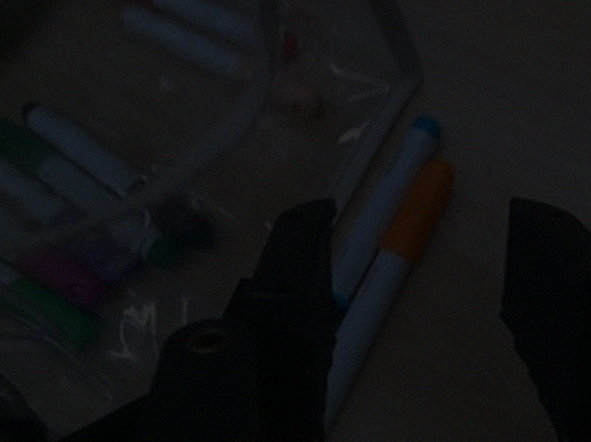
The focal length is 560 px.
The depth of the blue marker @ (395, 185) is 234 millimeters.
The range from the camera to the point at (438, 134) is 240 millimeters.
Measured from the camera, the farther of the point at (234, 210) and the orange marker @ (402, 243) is the point at (234, 210).
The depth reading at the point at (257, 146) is 275 millimeters.
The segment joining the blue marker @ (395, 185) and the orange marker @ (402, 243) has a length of 27 millimeters.
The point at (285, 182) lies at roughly 265 millimeters from the camera.
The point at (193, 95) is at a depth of 296 millimeters.
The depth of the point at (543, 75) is 245 millimeters.
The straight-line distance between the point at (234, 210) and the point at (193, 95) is 70 millimeters.
